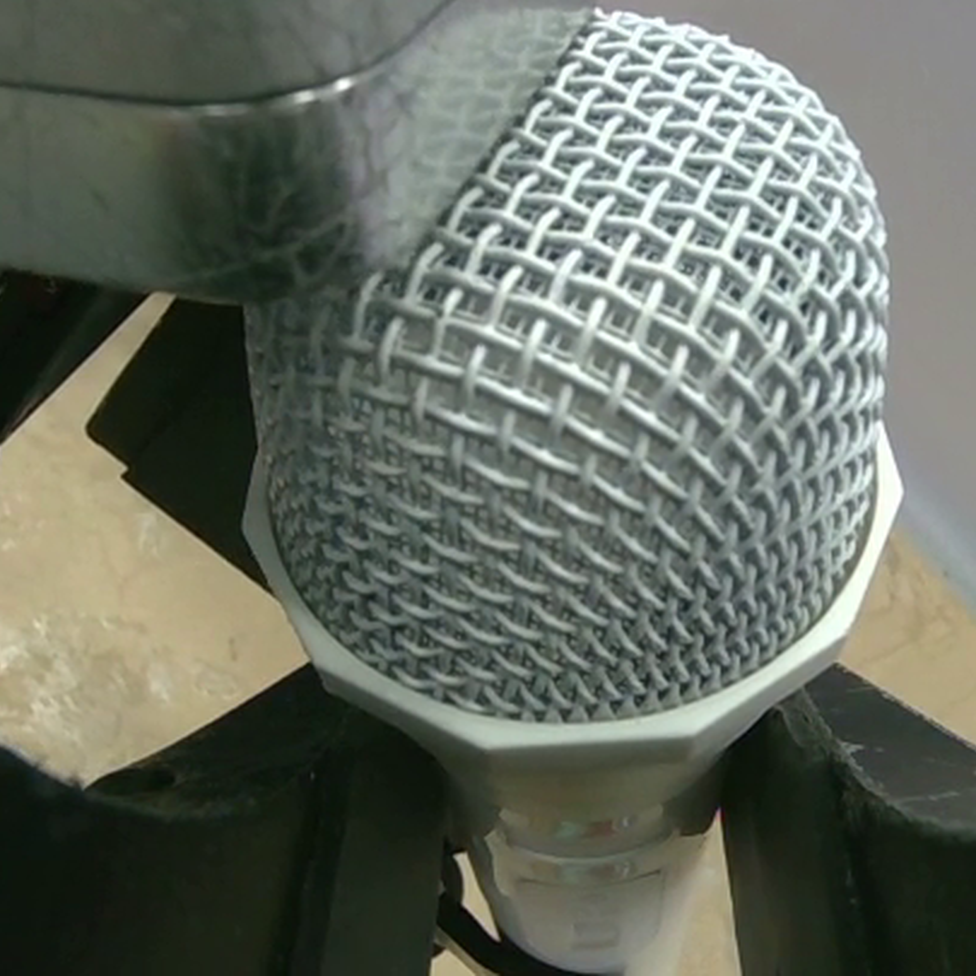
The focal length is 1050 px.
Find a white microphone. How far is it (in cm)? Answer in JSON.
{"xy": [577, 492], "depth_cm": 6.6}
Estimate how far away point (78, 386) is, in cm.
50.6
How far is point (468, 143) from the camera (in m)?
0.065
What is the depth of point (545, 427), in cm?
6.4
